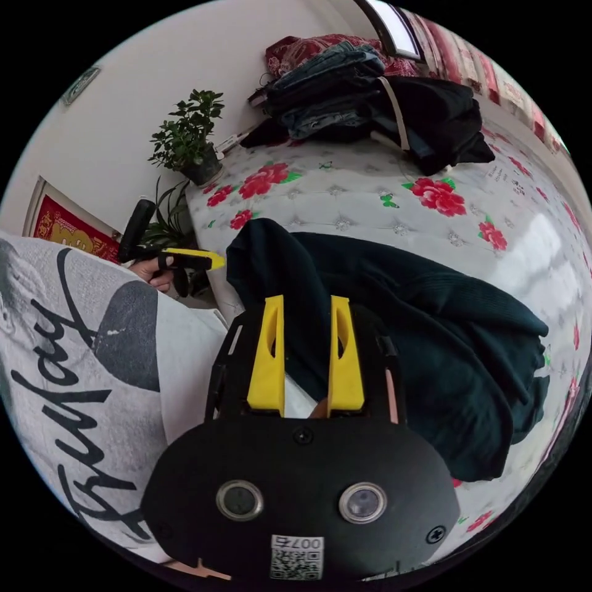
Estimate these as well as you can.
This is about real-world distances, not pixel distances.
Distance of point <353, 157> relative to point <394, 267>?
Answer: Approximately 14.8 inches.
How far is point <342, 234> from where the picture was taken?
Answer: Estimated at 11.6 inches.
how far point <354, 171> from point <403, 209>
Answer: ~6.8 inches
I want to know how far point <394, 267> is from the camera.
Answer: 8.7 inches, roughly.
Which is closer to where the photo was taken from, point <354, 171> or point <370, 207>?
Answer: Point <370, 207>, it seems.
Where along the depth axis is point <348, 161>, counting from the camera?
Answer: Roughly 14.2 inches from the viewpoint.
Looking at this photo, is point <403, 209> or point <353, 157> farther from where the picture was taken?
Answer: It would be point <353, 157>.
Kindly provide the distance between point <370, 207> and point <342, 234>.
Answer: About 3.5 inches apart.
